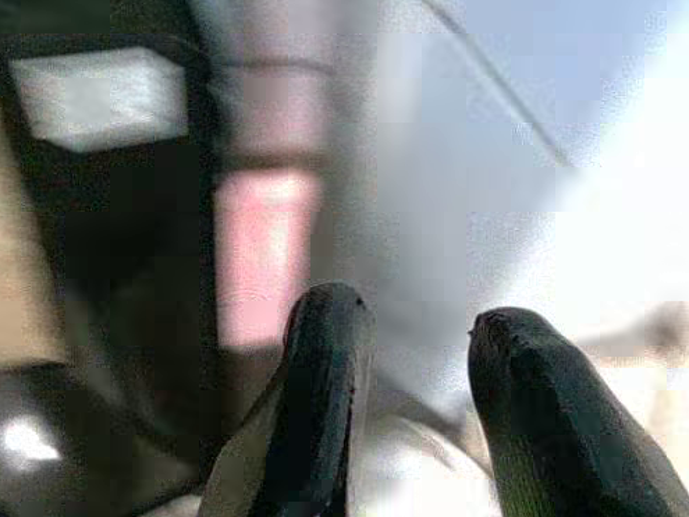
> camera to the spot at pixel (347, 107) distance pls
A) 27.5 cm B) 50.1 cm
A
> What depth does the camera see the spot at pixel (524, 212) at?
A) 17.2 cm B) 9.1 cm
A
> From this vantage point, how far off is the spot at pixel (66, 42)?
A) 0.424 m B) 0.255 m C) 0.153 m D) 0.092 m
B
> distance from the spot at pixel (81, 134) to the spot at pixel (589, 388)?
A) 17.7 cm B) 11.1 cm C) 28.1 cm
C
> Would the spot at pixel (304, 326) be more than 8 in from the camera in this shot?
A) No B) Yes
A
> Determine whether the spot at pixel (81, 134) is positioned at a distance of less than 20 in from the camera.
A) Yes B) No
A
